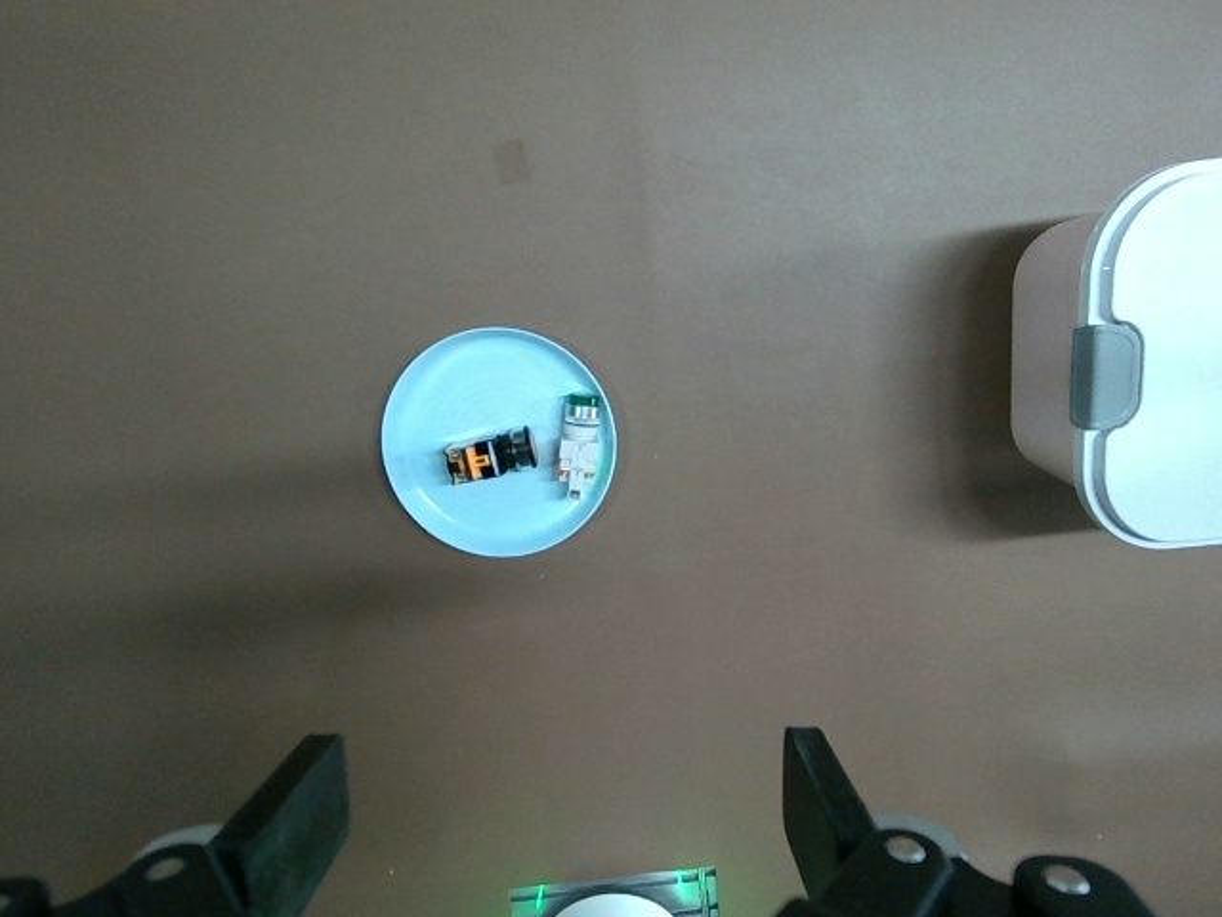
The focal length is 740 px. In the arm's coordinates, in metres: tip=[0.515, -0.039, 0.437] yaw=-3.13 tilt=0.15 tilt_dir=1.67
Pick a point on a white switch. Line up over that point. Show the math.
White switch: at (577, 440)
Where the gripper would land: (596, 419)
Offset right in the picture ≈ -0.015 m
Offset up in the picture ≈ -0.015 m
Picture right, in the arm's axes = (cos(yaw), sin(yaw)) = (cos(-3.13), sin(-3.13)) = (-1.000, -0.012)
Picture up, in the arm's axes = (-sin(yaw), cos(yaw)) = (0.012, -1.000)
Move = offset right × picture right + offset up × picture up = -0.015 × (-1.000, -0.012) + (-0.015) × (0.012, -1.000) = (0.015, 0.015) m
New position = tip + move = (0.515, -0.039) + (0.015, 0.015) = (0.530, -0.024) m
Distance to move = √(0.015² + 0.015²) = 0.021 m
Lined up to begin with (within 0.02 m)? 0.021 ≥ 0.02, so no
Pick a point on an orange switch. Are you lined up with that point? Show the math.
Orange switch: at (491, 461)
Where the gripper would land: (596, 419)
Offset right in the picture ≈ -0.081 m
Offset up in the picture ≈ -0.029 m
Picture right, in the arm's axes = (cos(yaw), sin(yaw)) = (cos(-3.13), sin(-3.13)) = (-1.000, -0.012)
Picture up, in the arm's axes = (-sin(yaw), cos(yaw)) = (0.012, -1.000)
Move = offset right × picture right + offset up × picture up = -0.081 × (-1.000, -0.012) + (-0.029) × (0.012, -1.000) = (0.081, 0.030) m
New position = tip + move = (0.515, -0.039) + (0.081, 0.030) = (0.596, -0.009) m
Distance to move = √(0.081² + 0.030²) = 0.086 m
Lined up (within 0.02 m)? 0.086 ≥ 0.02, so no
